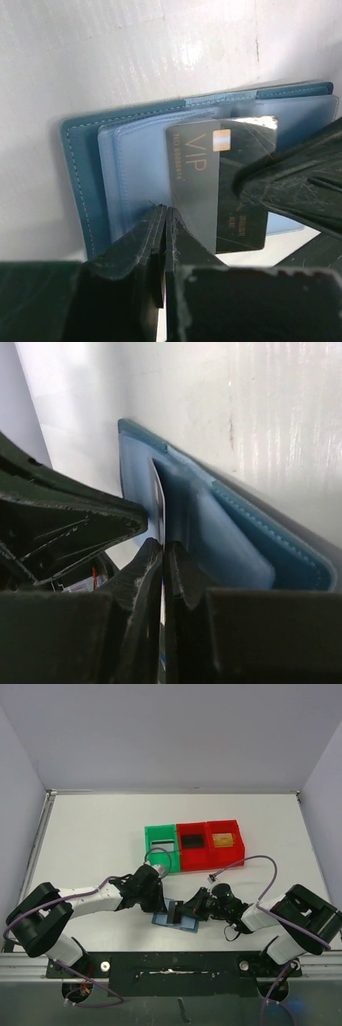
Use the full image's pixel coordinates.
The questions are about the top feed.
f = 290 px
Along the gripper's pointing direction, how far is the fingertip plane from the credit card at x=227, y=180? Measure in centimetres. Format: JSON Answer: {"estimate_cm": 1.3}
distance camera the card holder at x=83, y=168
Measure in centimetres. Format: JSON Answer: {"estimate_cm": 12.3}
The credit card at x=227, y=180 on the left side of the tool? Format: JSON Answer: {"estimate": false}
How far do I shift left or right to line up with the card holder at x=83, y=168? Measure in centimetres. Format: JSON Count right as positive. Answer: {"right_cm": -3.5}
